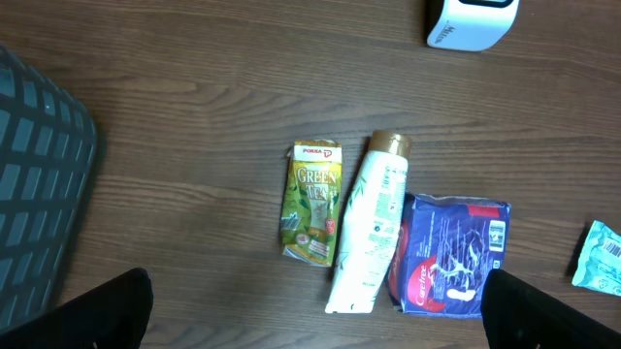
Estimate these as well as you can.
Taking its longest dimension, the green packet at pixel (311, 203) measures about 129 mm.
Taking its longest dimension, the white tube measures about 206 mm.
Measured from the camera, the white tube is 355 mm away.
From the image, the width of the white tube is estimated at 62 mm.
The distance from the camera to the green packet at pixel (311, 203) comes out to 340 mm.
